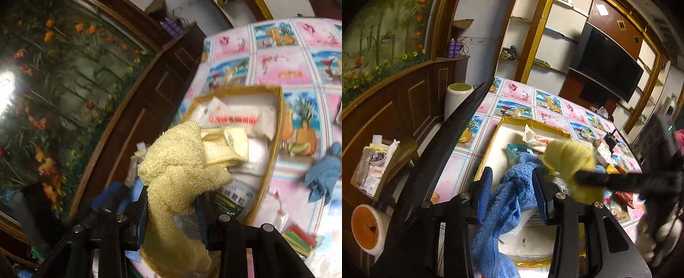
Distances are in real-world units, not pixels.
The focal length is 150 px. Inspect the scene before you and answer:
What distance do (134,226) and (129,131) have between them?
97.2 centimetres

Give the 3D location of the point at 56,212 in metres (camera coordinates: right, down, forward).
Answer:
(-0.780, 0.474, 0.685)

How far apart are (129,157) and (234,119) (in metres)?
0.89

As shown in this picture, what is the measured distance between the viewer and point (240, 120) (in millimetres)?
202

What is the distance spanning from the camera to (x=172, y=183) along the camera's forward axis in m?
0.11

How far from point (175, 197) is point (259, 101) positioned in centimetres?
18.8

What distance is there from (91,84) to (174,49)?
76.2cm

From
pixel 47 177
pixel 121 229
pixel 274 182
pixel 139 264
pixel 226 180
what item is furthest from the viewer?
pixel 47 177

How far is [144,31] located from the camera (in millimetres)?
1165

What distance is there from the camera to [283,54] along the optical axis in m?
0.23

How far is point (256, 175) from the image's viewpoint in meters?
0.16

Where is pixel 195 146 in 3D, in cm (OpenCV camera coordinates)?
(2.0, 0.6, 12.4)

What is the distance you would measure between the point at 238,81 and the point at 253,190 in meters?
0.24

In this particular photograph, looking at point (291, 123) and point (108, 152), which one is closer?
point (291, 123)

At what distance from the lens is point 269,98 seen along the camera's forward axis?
177 mm

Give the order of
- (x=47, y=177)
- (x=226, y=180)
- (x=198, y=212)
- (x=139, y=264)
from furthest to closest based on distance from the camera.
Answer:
(x=47, y=177)
(x=139, y=264)
(x=226, y=180)
(x=198, y=212)

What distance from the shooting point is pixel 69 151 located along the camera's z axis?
2.656 ft

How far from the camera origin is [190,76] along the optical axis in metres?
0.44

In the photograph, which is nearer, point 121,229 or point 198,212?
point 121,229

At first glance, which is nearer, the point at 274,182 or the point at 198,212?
the point at 198,212

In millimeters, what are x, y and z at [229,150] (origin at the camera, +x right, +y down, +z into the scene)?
(57, 11, 137)

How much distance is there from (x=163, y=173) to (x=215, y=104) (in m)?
0.18

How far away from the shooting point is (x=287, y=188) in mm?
131
